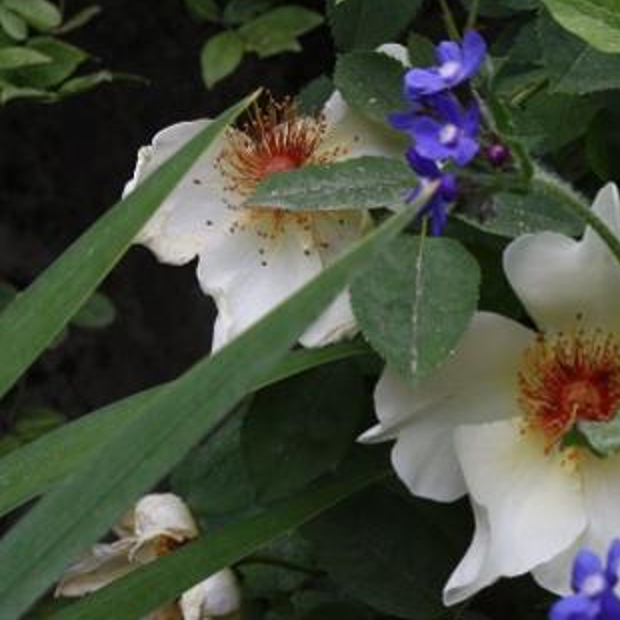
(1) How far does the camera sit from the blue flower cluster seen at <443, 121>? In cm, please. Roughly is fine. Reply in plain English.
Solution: The blue flower cluster seen at <443, 121> lies at roughly 49 cm from the camera.
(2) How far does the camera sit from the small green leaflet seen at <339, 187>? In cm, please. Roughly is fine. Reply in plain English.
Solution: The small green leaflet seen at <339, 187> lies at roughly 55 cm from the camera.
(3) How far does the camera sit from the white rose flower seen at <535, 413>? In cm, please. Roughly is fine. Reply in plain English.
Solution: The white rose flower seen at <535, 413> lies at roughly 56 cm from the camera.
